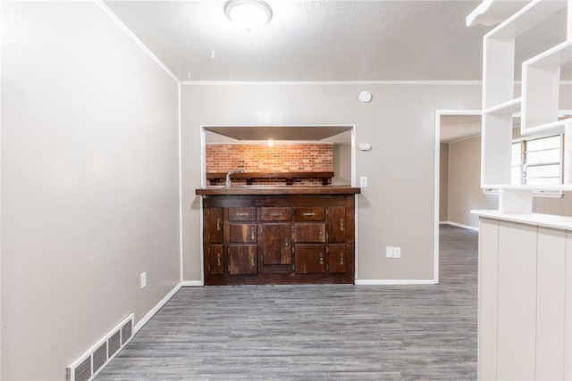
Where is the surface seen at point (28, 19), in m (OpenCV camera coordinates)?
(-1.15, -0.77, 1.19)

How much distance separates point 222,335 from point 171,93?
233 centimetres

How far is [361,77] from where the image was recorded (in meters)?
2.84

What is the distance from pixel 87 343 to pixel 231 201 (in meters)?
1.69

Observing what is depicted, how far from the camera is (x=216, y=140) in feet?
21.6

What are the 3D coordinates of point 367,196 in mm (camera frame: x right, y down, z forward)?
(931, 71, 3021)

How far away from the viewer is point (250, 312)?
92.6 inches

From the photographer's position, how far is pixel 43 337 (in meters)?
1.26

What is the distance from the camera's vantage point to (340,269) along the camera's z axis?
2955 mm

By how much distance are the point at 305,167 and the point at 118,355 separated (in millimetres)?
5523

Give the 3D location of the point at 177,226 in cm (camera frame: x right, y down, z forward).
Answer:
(-118, 39, 289)

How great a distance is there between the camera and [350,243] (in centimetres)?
296

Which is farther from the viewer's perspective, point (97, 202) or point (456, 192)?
point (456, 192)

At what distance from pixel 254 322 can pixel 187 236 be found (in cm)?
131

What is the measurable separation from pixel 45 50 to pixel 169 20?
0.82m

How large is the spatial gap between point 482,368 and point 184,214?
277cm

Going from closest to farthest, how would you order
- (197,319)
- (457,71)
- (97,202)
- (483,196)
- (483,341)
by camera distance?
(483,341) → (97,202) → (197,319) → (457,71) → (483,196)

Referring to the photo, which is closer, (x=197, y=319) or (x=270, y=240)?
(x=197, y=319)

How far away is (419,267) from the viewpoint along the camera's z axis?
302cm

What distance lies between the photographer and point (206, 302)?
257cm

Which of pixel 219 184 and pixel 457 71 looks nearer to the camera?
pixel 457 71

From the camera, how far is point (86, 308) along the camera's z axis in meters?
1.53

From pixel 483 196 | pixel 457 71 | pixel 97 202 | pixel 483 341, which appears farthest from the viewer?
pixel 483 196
